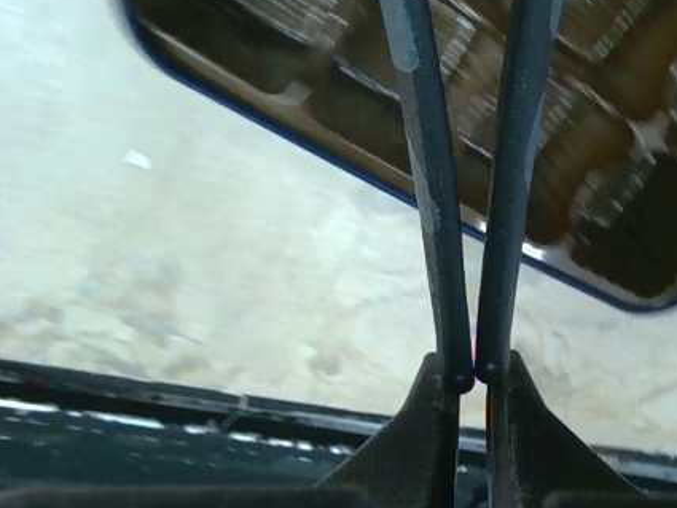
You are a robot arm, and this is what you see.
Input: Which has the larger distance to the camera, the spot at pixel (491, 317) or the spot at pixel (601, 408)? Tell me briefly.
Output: That's the spot at pixel (601, 408).
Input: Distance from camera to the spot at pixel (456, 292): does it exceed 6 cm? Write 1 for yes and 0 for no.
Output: 1
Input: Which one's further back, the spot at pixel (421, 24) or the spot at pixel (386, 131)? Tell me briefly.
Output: The spot at pixel (386, 131) lies farther out.
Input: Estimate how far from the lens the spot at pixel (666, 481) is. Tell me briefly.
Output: 34.2 cm, roughly.
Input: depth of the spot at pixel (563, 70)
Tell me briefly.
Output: Around 21.1 cm.
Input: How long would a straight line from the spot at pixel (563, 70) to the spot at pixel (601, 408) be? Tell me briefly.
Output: 17.2 cm
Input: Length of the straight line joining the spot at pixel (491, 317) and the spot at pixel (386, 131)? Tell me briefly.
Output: I'd say 9.2 cm.
